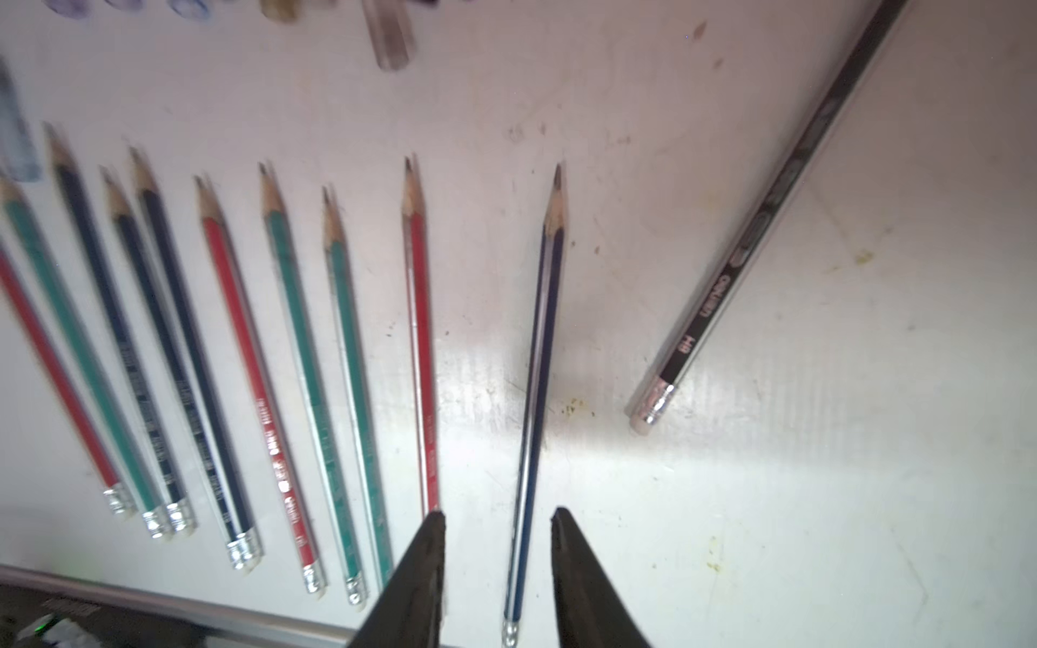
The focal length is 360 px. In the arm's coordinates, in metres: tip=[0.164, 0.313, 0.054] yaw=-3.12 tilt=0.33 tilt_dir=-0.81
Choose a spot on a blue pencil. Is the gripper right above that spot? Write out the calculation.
Blue pencil: at (539, 365)
Spot straight below the gripper: (531, 440)
Error right in the picture ~ 0.002 m
Error up in the picture ~ 0.028 m
Picture right, in the arm's axes = (cos(yaw), sin(yaw)) = (cos(-3.12), sin(-3.12)) = (-1.000, -0.022)
Picture up, in the arm's axes = (-sin(yaw), cos(yaw)) = (0.022, -1.000)
Move = error right * picture right + error up * picture up = 0.002 * (-1.000, -0.022) + 0.028 * (0.022, -1.000) = (-0.001, -0.028) m
New position = tip + move = (0.164, 0.313) + (-0.001, -0.028) = (0.163, 0.285) m
Length of the move = sqrt((-0.001)**2 + (-0.028)**2) = 0.028 m
Lined up (within 0.02 m)? 0.028 >= 0.02, so no
